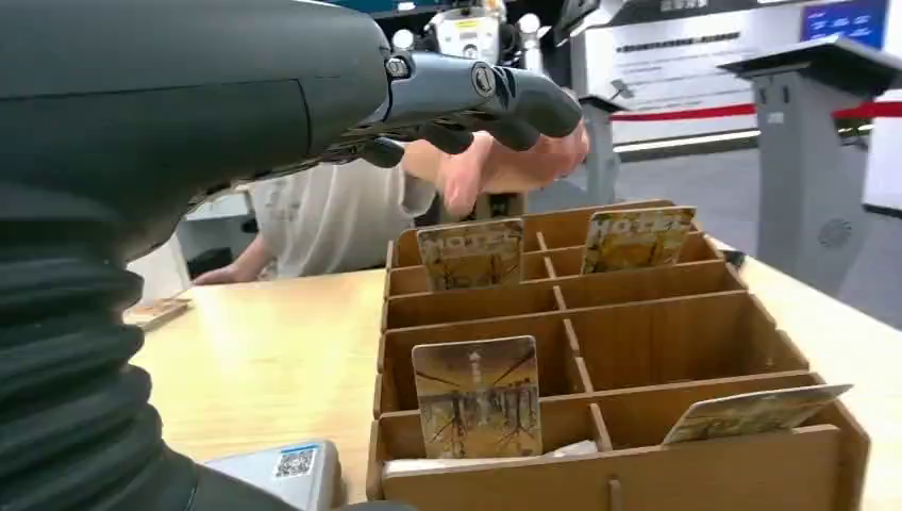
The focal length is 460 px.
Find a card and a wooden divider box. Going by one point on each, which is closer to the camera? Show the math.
Card: pixel (478, 377), depth ~ 18.2 cm
Wooden divider box: pixel (658, 338), depth ~ 22.7 cm
Comparison: 18.2 < 22.7
Closer: card
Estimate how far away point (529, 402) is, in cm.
18.7
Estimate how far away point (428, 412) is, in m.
0.19
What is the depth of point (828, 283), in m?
1.31
